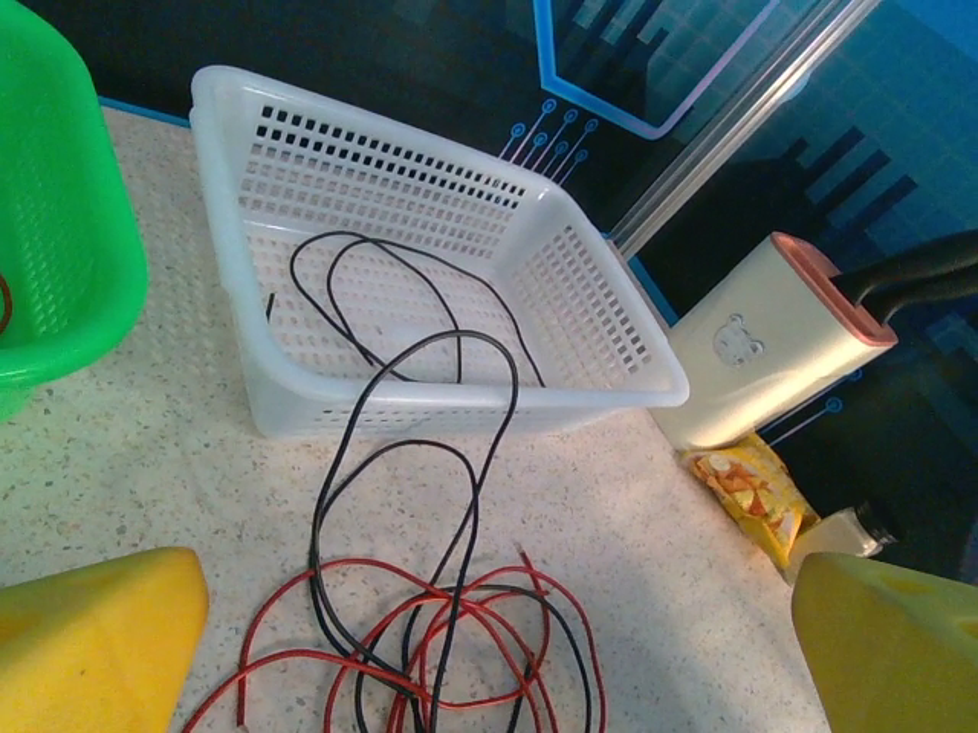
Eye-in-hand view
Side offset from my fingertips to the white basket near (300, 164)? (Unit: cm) Left 15 cm.
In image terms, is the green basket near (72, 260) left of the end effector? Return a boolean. True
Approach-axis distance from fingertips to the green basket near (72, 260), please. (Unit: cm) 20 cm.
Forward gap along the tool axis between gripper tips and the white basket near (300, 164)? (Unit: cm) 39 cm.
